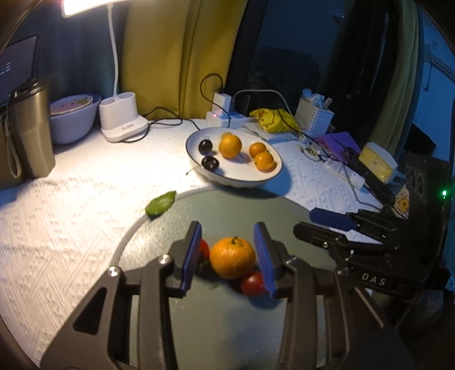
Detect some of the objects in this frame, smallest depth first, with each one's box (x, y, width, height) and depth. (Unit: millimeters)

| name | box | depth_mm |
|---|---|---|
| round gray board | [113, 188, 223, 182] | 120 |
| red cherry tomato | [241, 272, 25, 25] | 140 |
| red cherry tomato | [199, 239, 11, 21] | 155 |
| green leaf | [145, 191, 32, 25] | 211 |
| dark purple grape | [201, 156, 19, 16] | 268 |
| white plate | [186, 128, 97, 60] | 301 |
| dark purple grape | [198, 139, 15, 16] | 305 |
| white desk lamp | [61, 0, 87, 142] | 314 |
| yellow plastic bag | [250, 108, 49, 25] | 418 |
| white woven basket | [295, 98, 39, 40] | 470 |

